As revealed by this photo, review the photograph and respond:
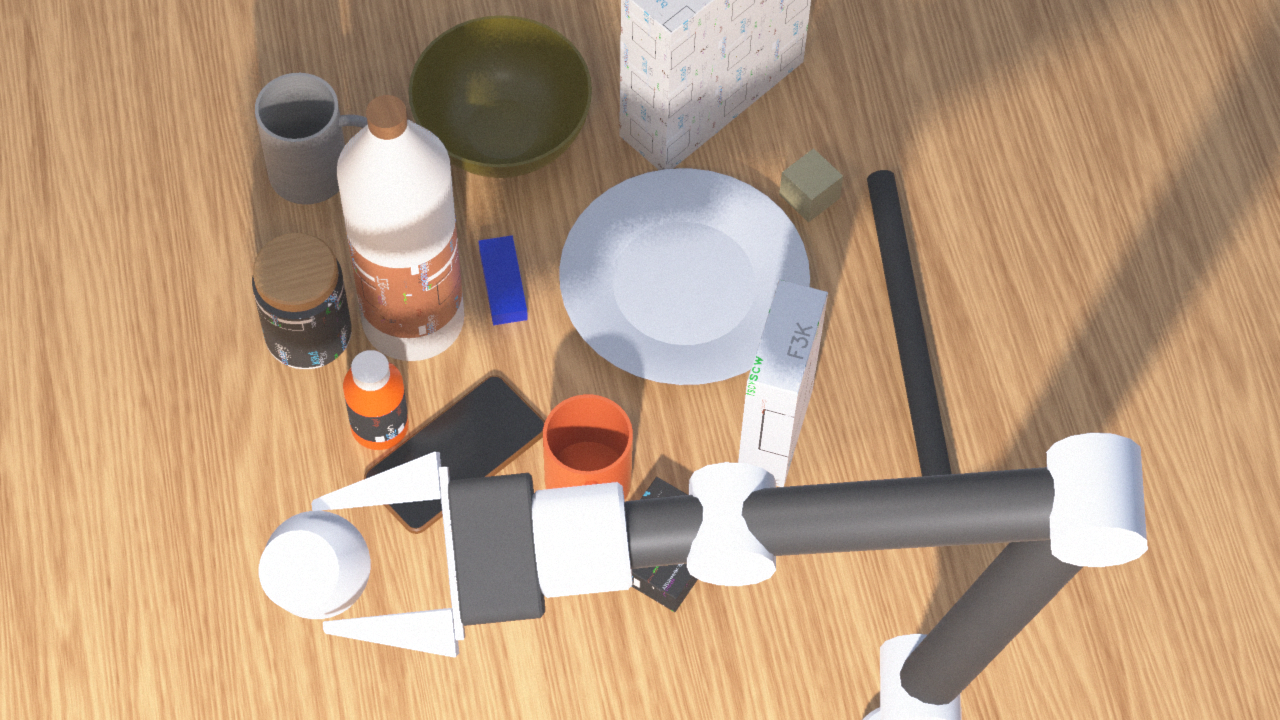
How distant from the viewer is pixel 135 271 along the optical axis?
2.178 metres

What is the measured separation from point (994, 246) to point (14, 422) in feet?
2.793

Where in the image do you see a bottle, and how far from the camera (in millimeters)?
(375,401), 2033 millimeters

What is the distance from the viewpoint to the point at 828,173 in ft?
7.190

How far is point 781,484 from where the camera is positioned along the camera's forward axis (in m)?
2.084

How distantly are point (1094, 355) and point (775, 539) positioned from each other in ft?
1.994

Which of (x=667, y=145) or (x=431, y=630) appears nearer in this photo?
(x=431, y=630)

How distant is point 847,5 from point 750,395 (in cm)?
51.5

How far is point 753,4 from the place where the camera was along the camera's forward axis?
212.7 cm

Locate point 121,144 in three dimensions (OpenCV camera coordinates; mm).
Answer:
(-461, -191, 2240)

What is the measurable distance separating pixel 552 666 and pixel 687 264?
1.269ft

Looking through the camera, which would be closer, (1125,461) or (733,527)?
(1125,461)

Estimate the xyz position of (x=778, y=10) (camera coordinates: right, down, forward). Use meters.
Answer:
(0.119, -0.301, 2.173)

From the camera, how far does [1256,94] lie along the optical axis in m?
2.283

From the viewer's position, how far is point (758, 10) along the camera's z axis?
2.142 metres

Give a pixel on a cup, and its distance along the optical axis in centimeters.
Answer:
(315, 565), 163.5 centimeters

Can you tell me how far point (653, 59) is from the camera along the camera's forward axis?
6.890ft

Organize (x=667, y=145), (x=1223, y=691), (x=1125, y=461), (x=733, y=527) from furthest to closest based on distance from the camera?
1. (x=667, y=145)
2. (x=1223, y=691)
3. (x=733, y=527)
4. (x=1125, y=461)

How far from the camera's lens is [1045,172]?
2.240 meters
